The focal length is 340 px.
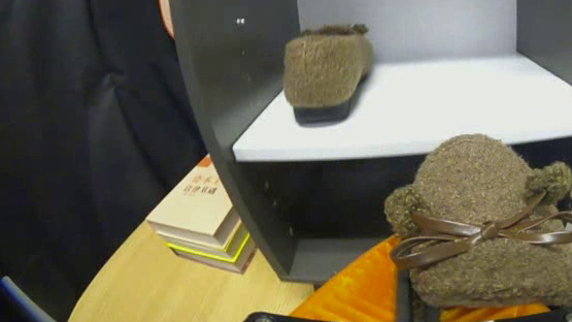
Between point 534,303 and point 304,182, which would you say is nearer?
point 534,303

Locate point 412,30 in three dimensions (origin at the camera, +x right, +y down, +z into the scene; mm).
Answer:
(175, -215, 424)

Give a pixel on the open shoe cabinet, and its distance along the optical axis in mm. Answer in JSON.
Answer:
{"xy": [213, 19], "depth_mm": 252}

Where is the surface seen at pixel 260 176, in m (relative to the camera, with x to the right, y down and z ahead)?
(-0.027, 0.019, 0.344)

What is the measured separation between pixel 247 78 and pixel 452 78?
0.23m

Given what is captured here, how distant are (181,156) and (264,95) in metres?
0.62

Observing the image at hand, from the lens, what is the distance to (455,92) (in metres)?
0.30

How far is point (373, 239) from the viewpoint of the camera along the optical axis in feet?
1.29

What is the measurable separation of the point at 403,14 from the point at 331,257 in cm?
38.6

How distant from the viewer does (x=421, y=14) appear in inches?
15.99

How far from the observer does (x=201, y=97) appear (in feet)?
0.82

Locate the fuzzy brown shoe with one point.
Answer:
(490, 226)

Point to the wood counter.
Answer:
(158, 318)

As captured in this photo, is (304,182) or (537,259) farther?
(304,182)

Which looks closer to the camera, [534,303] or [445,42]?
[534,303]

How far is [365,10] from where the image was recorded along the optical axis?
0.43 metres

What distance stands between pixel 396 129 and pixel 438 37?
0.868 feet

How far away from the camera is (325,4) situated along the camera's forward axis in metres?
0.44

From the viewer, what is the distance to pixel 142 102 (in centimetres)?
85.7

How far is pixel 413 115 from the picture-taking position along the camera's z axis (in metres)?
0.28
